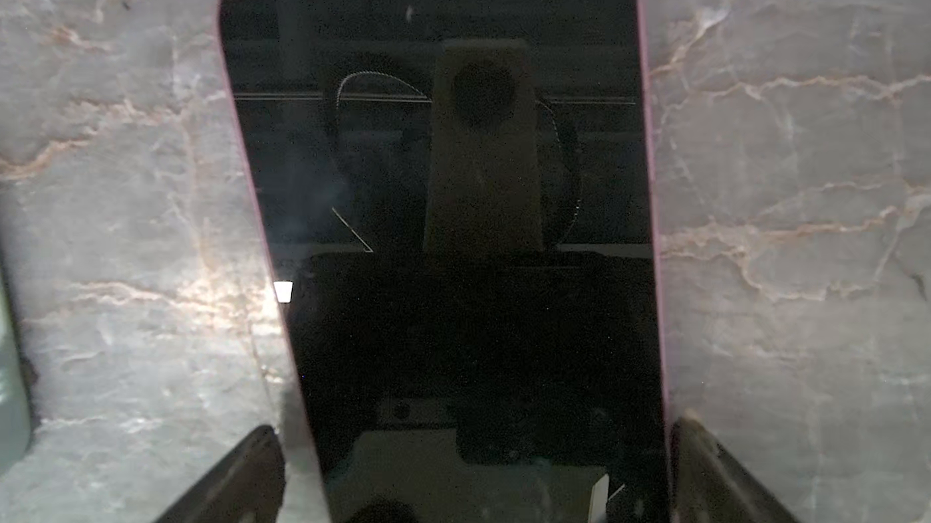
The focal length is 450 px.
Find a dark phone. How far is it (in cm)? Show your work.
Location: (436, 51)
Edges: (284, 285), (651, 249)
Apparent size = sqrt((651 - 284)^2 + (285 - 249)^2) = 369 px
True size: about 7.5 cm
Depth = focal length * true size / apparent size = 450 * 7.5 / 369 = 9.1 cm
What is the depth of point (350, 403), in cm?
9.4
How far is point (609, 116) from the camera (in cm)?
8.7
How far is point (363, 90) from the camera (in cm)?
8.6
